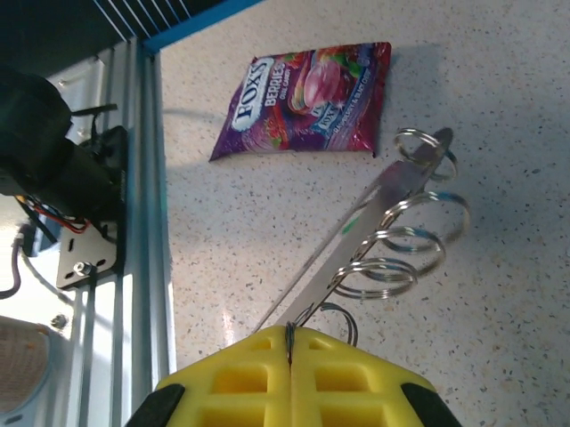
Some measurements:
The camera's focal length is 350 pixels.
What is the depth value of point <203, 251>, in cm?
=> 30.4 centimetres
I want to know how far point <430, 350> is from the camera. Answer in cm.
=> 21.5 centimetres
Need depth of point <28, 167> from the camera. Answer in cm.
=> 27.1 centimetres
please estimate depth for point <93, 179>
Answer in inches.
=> 13.1 inches
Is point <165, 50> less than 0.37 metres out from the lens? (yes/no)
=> no
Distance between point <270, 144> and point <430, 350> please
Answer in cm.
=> 21.1 centimetres
